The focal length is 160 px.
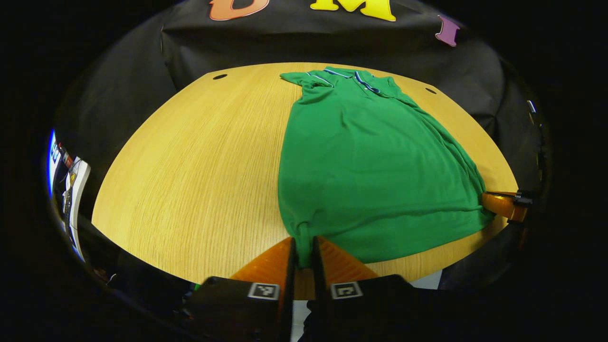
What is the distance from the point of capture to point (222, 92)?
11.54 inches

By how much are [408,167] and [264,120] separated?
22.7 centimetres

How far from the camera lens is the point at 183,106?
26.8cm

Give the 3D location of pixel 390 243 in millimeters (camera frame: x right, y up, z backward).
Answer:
(91, -82, -123)

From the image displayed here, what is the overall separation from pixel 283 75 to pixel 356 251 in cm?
44.0

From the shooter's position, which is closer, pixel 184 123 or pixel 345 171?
pixel 345 171

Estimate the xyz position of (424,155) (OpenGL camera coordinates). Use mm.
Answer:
(189, 32, -180)

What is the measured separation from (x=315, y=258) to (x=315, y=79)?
0.39 metres

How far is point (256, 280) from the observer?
6.6 cm

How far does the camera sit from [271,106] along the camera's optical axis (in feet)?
0.80

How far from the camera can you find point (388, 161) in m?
0.18

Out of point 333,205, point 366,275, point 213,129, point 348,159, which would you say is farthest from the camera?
point 213,129

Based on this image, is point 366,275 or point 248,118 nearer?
point 366,275

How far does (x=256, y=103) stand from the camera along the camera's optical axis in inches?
9.89

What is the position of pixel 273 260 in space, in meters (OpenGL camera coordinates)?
(-0.021, -0.071, -0.092)

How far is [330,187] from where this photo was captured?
0.16 meters

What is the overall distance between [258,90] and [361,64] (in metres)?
0.48

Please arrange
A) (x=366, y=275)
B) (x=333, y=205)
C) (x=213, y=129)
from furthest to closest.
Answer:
(x=213, y=129) > (x=333, y=205) > (x=366, y=275)

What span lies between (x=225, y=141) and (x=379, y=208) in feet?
0.72

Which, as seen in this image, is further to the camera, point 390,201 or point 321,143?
point 321,143

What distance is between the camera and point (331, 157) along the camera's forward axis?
0.587 ft

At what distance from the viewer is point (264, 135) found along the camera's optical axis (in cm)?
20.3

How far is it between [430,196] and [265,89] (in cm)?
38.2
